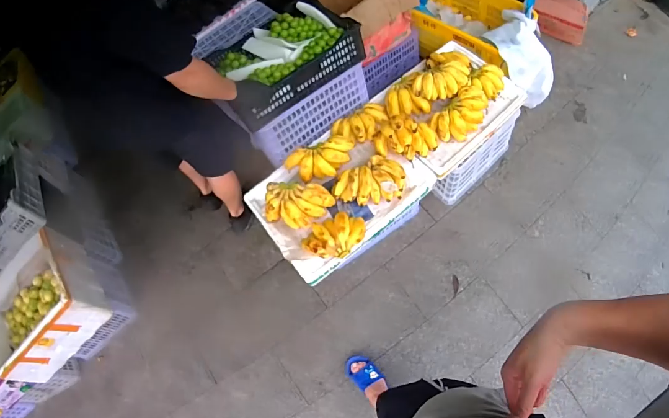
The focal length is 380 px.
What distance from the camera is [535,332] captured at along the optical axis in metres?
0.408

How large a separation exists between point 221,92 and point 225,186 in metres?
0.536

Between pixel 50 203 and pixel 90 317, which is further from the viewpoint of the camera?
pixel 50 203

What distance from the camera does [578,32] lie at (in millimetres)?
1746

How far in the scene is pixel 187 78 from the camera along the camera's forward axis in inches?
34.21

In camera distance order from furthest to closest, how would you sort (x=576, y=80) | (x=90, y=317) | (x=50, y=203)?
(x=576, y=80)
(x=50, y=203)
(x=90, y=317)

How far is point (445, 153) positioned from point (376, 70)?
558 millimetres

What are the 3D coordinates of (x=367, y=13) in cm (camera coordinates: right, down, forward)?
(14.7, -76.3, 136.2)

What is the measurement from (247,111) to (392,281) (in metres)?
0.847

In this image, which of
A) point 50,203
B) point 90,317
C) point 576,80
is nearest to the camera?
point 90,317

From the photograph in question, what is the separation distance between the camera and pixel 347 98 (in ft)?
4.634

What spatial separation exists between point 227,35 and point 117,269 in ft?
4.091

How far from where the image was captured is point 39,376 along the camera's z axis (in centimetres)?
117.6

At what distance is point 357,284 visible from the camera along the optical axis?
1.528 meters

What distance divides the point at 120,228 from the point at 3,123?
932 mm

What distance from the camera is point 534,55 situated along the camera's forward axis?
143.9cm

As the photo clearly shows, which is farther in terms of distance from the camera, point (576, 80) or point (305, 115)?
point (576, 80)

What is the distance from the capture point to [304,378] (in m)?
1.394

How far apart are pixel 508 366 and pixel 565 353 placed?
1108mm

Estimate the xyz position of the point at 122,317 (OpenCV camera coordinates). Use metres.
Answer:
(-1.003, 0.520, 1.579)

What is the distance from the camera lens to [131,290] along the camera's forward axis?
1.665 meters

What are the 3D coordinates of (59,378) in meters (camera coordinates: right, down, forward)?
(-1.351, 0.848, 1.408)
